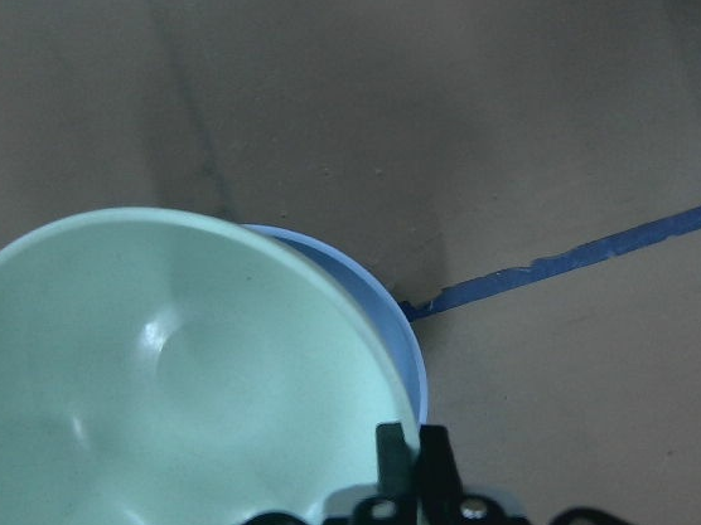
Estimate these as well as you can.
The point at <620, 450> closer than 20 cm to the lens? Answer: No.
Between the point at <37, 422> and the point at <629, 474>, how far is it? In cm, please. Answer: About 25.6 cm.
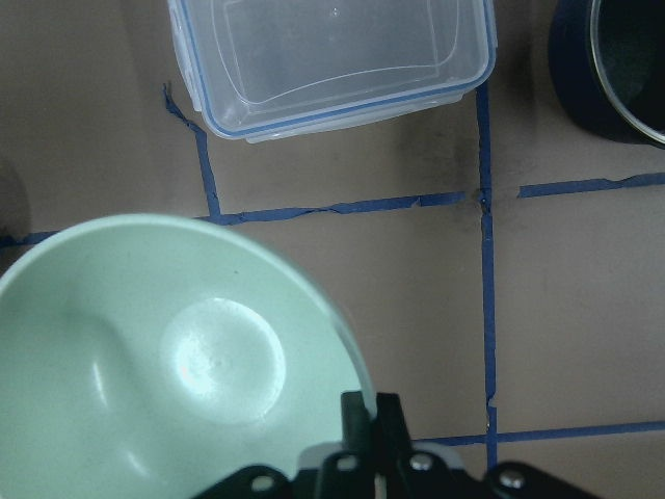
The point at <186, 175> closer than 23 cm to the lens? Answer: No.
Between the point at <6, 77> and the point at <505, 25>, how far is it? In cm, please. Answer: About 42.0 cm.
